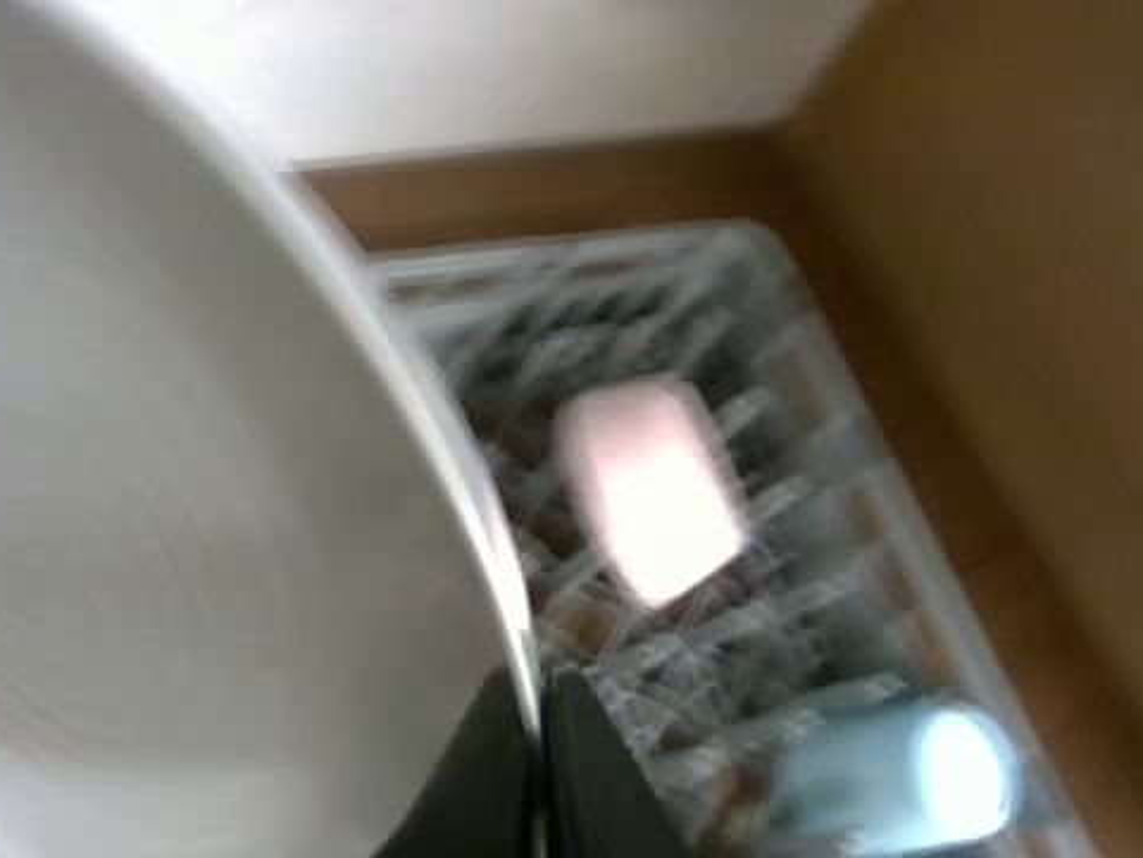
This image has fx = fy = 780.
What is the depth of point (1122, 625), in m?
0.53
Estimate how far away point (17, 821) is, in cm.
13.3
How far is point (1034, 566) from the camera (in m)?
0.56
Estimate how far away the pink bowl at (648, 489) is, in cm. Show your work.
True span ~ 10.9 cm
Edge pixels: (613, 387), (689, 590)
Apparent span = sqrt((689 - 613)**2 + (590 - 387)**2) = 217 px
Distance from the camera = focal length * true span / apparent span = 780 * 10.9 / 217 = 39.2 cm
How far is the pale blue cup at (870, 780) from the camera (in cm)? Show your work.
True span ~ 12.2 cm
Edge pixels: (771, 793), (1019, 762)
Apparent span = sqrt((1019 - 771)**2 + (793 - 762)**2) = 250 px
Distance from the camera = focal length * true span / apparent span = 780 * 12.2 / 250 = 38.1 cm
